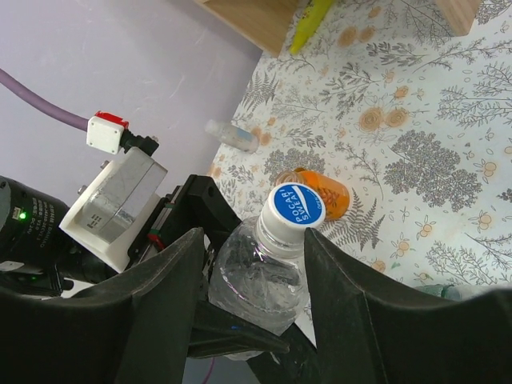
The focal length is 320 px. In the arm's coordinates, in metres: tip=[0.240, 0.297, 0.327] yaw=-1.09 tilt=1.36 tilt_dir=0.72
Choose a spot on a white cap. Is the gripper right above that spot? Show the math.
White cap: pixel (294, 208)
Going straight down, the gripper lands at: (276, 241)
Gap right in the image ~ 0.015 m
Gap up in the image ~ 0.013 m
Image right, in the arm's axes = (cos(yaw), sin(yaw)) = (cos(-1.09), sin(-1.09)) = (0.462, -0.887)
Image up, in the arm's axes = (-sin(yaw), cos(yaw)) = (0.887, 0.462)
Move = gap right * image right + gap up * image up = 0.015 * (0.462, -0.887) + 0.013 * (0.887, 0.462) = (0.018, -0.007) m
New position = tip + move = (0.240, 0.297) + (0.018, -0.007) = (0.258, 0.290) m
Length of the move = sqrt(0.018**2 + (-0.007)**2) = 0.019 m
Lined up (within 0.02 m)? 0.019 < 0.02, so yes
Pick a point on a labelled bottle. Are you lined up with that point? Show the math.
Labelled bottle: pixel (258, 284)
Going straight down, the gripper lands at: (276, 241)
Gap right in the image ~ -0.035 m
Gap up in the image ~ -0.017 m
Image right, in the arm's axes = (cos(yaw), sin(yaw)) = (cos(-1.09), sin(-1.09)) = (0.462, -0.887)
Image up, in the arm's axes = (-sin(yaw), cos(yaw)) = (0.887, 0.462)
Move = gap right * image right + gap up * image up = -0.035 * (0.462, -0.887) + (-0.017) * (0.887, 0.462) = (-0.031, 0.023) m
New position = tip + move = (0.240, 0.297) + (-0.031, 0.023) = (0.209, 0.320) m
Length of the move = sqrt((-0.031)**2 + 0.023**2) = 0.039 m
Lined up (within 0.02 m)? 0.039 >= 0.02, so no
